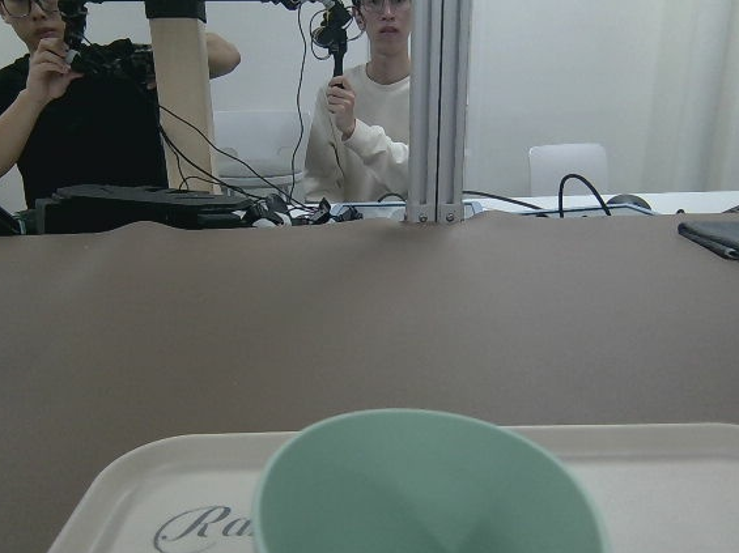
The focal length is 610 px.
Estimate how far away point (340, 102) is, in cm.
145.9
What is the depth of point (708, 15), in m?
2.316
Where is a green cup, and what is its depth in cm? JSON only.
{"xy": [386, 507], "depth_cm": 18.4}
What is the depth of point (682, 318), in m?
0.445
